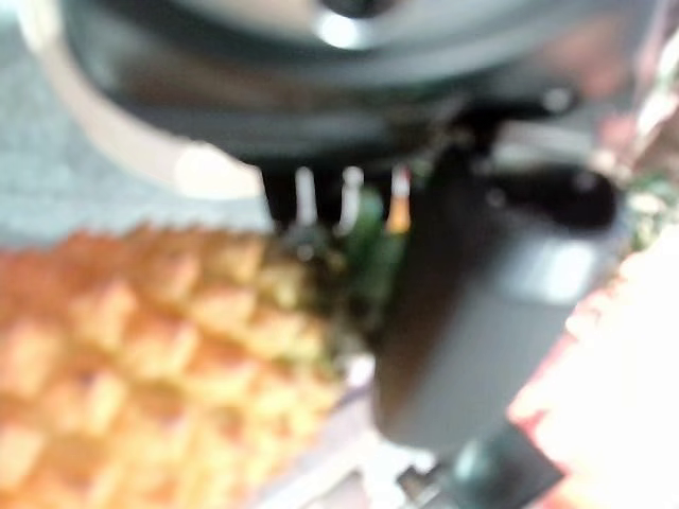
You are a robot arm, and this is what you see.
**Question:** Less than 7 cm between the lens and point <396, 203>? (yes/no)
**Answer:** No

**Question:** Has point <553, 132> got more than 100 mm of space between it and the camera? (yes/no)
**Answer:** No

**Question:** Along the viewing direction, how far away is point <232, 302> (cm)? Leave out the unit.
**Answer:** 8.0

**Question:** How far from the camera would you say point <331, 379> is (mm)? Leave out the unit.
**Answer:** 95

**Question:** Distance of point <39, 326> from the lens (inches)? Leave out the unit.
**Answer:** 2.5

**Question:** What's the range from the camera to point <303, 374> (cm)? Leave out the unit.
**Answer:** 8.9

